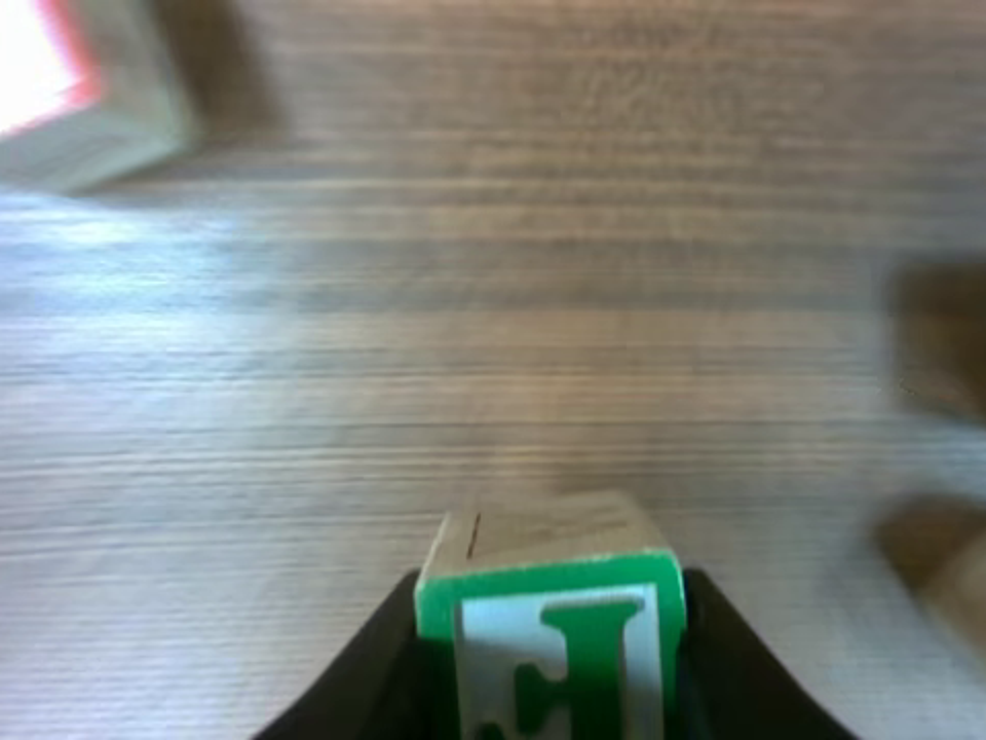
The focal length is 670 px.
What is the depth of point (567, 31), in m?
0.118
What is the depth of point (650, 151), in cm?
12.1
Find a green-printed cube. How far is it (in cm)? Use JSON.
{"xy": [549, 593], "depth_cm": 6.9}
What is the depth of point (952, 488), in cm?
13.3
